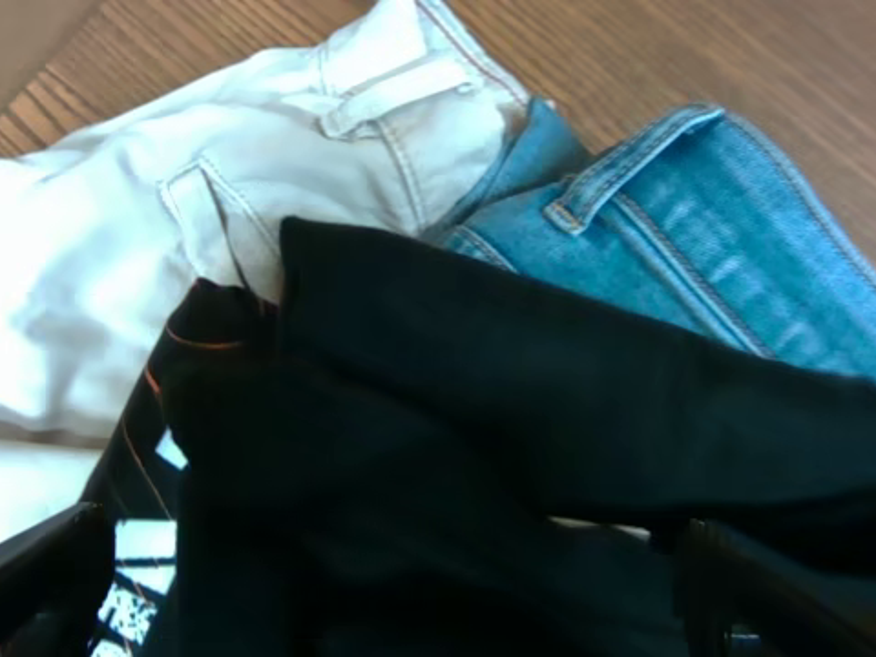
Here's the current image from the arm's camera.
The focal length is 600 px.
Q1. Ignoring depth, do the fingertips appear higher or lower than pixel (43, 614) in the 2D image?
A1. higher

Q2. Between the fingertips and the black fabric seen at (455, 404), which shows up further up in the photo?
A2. the black fabric seen at (455, 404)

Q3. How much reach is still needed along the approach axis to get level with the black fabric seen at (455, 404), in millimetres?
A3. 44

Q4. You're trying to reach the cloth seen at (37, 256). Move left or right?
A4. left

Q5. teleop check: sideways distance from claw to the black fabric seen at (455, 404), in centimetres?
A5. right by 1.4

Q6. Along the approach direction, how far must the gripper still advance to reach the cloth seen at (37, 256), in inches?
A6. 4.8

